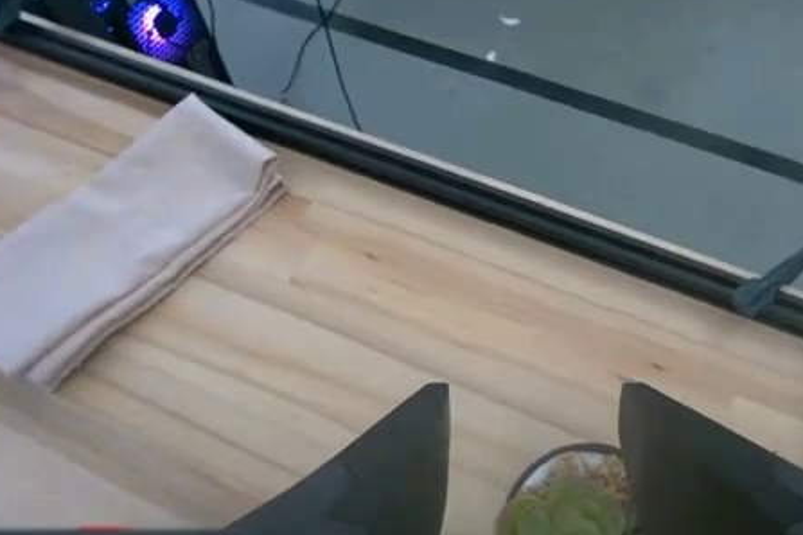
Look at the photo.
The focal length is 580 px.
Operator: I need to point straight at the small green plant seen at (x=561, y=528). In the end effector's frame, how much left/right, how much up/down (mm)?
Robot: right 25 mm, down 148 mm
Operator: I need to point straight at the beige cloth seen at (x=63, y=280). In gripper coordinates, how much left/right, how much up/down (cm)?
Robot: left 30.7 cm, down 7.2 cm
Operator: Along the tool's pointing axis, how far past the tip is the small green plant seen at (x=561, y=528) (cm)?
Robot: about 13.1 cm
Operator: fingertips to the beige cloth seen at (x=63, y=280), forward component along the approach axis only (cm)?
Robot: about 28.4 cm
